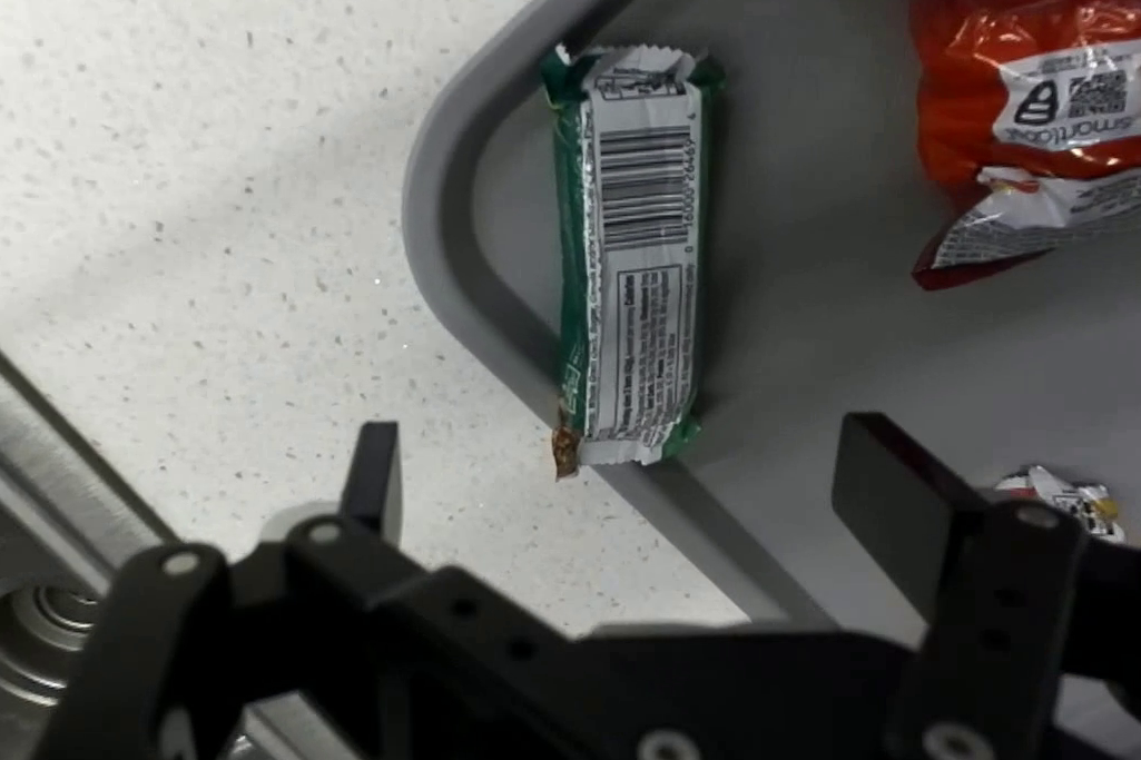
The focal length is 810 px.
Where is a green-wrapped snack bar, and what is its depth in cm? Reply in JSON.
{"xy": [629, 92], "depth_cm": 21.3}
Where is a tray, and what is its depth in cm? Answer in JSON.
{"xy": [1015, 365], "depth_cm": 27.8}
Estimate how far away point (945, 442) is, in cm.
29.3
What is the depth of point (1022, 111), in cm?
19.2
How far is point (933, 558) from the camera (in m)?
0.125
